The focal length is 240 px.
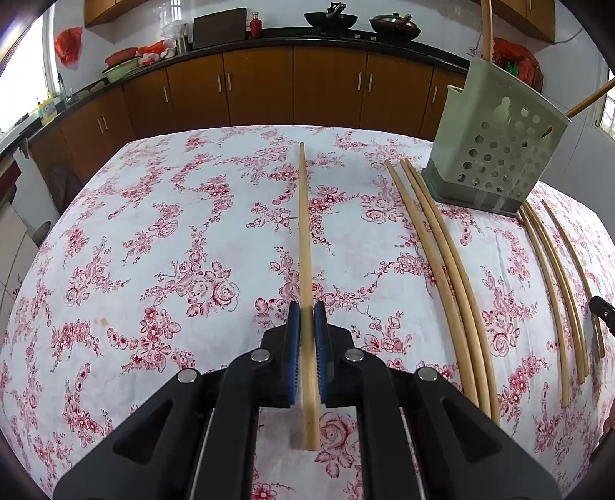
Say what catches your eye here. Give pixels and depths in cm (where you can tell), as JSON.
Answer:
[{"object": "white cloth", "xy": [161, 215], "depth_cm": 17.6}, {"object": "pale green holder", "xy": [496, 153], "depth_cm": 14.5}, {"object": "kitchen counter", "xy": [268, 37]}]

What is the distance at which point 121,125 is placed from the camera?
101.7cm

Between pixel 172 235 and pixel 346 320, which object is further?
pixel 172 235

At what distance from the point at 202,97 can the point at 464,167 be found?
140.1cm

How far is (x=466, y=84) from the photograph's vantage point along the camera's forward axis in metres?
0.12

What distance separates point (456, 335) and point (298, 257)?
0.371 feet

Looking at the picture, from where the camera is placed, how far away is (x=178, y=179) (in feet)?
0.69

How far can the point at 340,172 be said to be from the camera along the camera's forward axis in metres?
0.21

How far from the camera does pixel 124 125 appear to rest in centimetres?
105.0

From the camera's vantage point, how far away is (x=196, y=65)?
2.931 ft

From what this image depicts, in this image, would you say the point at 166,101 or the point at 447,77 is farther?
the point at 166,101

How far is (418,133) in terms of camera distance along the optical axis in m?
1.18

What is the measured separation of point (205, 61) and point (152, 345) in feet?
4.57

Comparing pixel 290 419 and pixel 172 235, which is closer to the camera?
pixel 290 419

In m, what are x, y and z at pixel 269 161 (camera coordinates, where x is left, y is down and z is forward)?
(0.037, -0.088, 0.223)

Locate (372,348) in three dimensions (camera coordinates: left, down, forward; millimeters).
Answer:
(-35, 52, 116)

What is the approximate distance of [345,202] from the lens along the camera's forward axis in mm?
188

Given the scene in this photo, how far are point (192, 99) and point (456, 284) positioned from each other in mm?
1496
